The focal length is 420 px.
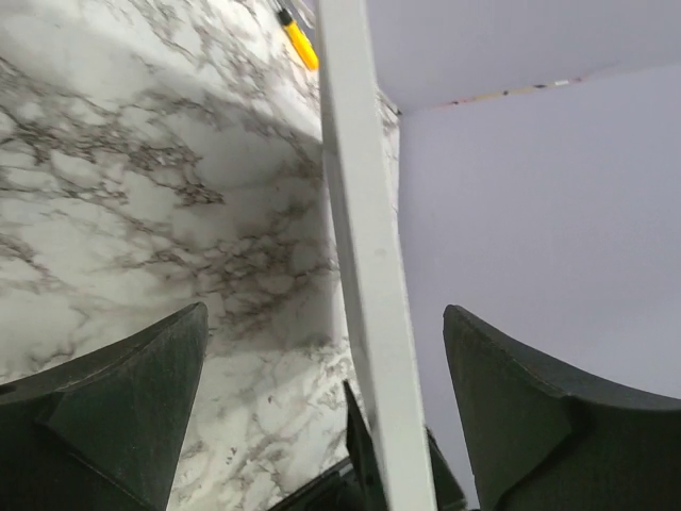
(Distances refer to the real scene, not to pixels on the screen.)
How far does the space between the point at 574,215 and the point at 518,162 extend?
0.16m

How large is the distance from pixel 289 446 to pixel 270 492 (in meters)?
0.06

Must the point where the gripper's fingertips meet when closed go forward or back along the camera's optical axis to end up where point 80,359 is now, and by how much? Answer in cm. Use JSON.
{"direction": "back", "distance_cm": 5.5}

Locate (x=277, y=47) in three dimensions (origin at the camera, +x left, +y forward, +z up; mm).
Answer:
(91, 565, 291)

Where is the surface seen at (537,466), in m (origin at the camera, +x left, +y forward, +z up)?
(-0.037, 0.078, -0.039)

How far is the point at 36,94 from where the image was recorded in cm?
30.3

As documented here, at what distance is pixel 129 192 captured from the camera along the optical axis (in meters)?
0.37

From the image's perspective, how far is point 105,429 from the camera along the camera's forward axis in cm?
8.5

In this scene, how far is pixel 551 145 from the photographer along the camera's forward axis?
849 mm

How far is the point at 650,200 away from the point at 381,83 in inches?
22.18

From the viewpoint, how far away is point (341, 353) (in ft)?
2.34

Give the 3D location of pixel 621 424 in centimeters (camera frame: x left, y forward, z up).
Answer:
(-3.7, 5.4, -2.2)

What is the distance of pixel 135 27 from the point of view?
376 mm

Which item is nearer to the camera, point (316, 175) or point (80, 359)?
point (80, 359)

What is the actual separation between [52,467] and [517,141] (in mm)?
958

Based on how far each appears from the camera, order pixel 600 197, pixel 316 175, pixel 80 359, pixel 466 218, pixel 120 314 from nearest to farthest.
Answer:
pixel 80 359 → pixel 120 314 → pixel 316 175 → pixel 600 197 → pixel 466 218

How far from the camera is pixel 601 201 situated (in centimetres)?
80.0

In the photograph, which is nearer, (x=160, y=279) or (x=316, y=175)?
(x=160, y=279)

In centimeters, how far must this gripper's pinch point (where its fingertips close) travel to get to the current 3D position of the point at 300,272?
46.4

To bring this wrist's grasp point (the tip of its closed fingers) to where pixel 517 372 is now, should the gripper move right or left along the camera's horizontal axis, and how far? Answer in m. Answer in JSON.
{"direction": "right", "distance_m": 0.043}

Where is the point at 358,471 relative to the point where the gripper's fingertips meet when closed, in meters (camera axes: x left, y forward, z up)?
(-0.019, 0.216, -0.167)

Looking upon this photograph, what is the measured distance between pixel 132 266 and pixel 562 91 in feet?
2.85

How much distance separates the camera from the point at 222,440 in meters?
0.46

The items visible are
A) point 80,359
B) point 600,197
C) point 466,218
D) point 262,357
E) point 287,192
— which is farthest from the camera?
point 466,218

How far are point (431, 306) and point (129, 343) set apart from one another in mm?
872

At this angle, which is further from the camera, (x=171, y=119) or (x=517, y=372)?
(x=171, y=119)

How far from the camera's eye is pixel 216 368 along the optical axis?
1.500 ft
